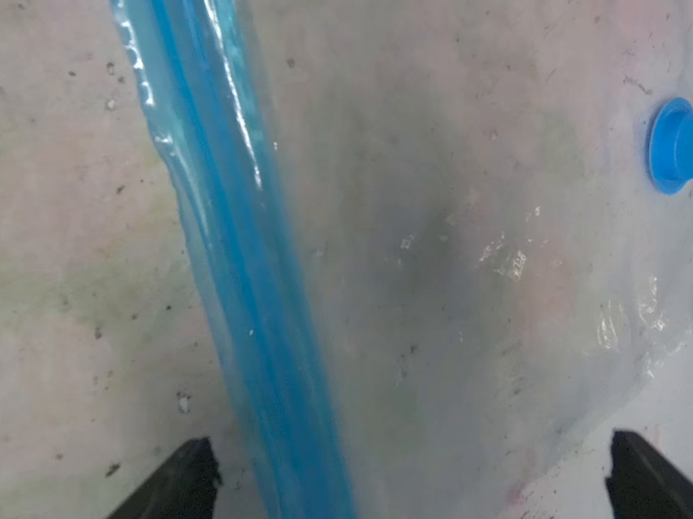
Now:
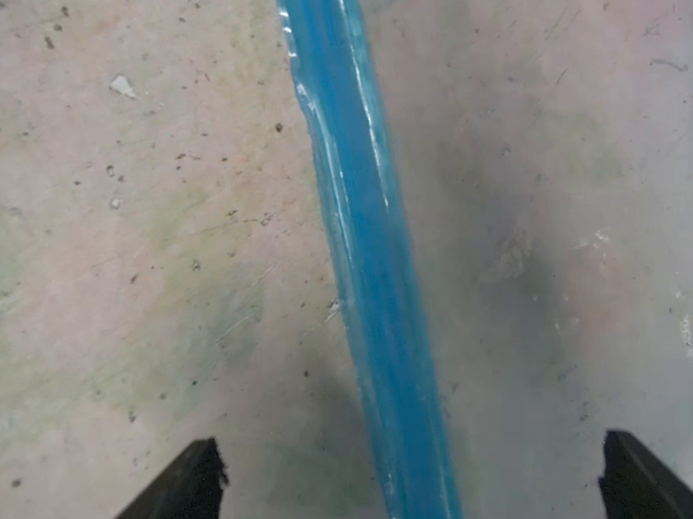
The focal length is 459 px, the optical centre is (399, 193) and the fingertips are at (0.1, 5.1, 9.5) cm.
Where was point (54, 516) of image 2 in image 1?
out of view
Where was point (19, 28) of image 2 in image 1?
out of view
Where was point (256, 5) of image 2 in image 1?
out of view
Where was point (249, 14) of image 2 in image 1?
out of view
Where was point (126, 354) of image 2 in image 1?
[101, 267]
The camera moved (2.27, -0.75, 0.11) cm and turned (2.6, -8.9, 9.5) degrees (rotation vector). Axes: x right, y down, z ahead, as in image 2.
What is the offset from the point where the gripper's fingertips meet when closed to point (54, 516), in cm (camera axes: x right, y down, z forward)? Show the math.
In image 1: out of view, so can't triangulate
Depth by eye: about 12.4 cm
Right of the camera: about -9.4 cm
Down from the camera: about 8.2 cm
From the fingertips = (right, down, depth) - fingertips = (-9.4, 8.2, 12.4) - (0.1, 5.1, 9.5) = (-9.5, 3.1, 2.9) cm
Is that point where the fingertips would close? no
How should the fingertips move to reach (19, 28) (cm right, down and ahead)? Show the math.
In image 1: out of view, so can't triangulate
Depth by eye: about 12.3 cm
Right of the camera: about -10.2 cm
Down from the camera: about -4.1 cm
From the fingertips = (right, down, depth) - fingertips = (-10.2, -4.1, 12.3) - (0.1, 5.1, 9.5) = (-10.3, -9.2, 2.8) cm
Is that point where the fingertips would close? no
